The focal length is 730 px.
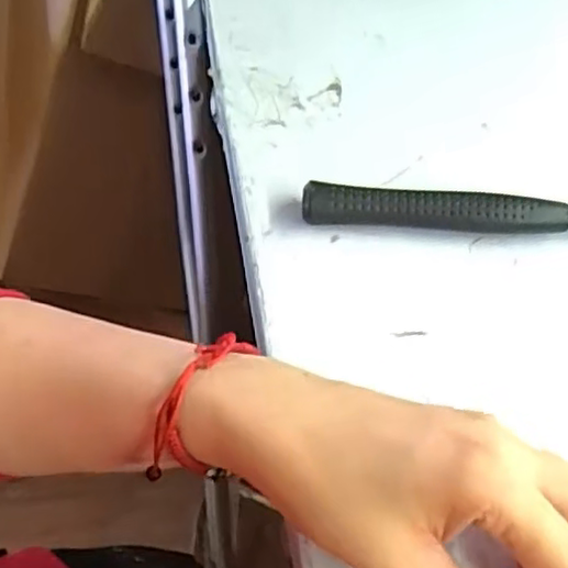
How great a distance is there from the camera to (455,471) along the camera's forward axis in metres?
0.22

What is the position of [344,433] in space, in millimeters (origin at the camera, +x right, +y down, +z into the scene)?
(20, 50, 239)

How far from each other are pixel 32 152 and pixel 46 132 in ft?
0.13

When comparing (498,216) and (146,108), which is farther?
(146,108)

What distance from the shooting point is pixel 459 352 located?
0.38 metres

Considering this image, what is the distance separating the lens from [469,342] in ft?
1.25

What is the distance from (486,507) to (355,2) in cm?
37.3

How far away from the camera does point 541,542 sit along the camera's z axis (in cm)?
21.6

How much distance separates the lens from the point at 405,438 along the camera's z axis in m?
0.23

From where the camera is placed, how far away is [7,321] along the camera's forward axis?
0.31 m

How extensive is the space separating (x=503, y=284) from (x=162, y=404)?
0.20 metres

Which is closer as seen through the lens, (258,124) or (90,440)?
(90,440)

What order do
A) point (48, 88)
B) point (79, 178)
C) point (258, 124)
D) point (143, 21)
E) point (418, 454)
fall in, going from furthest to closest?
point (79, 178), point (48, 88), point (143, 21), point (258, 124), point (418, 454)

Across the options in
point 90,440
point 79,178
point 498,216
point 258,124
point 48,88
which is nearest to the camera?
point 90,440

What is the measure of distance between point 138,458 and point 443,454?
127 mm

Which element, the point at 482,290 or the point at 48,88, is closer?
the point at 482,290

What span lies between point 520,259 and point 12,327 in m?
0.24

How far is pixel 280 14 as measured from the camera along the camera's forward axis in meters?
0.48

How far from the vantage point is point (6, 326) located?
11.93 inches

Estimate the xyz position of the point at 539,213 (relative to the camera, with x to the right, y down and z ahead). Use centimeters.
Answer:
(13.0, -3.5, 36.8)

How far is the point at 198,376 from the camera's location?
26.6 centimetres

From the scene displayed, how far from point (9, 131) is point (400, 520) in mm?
671

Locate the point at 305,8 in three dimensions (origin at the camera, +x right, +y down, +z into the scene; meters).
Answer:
(0.015, -0.179, 0.485)
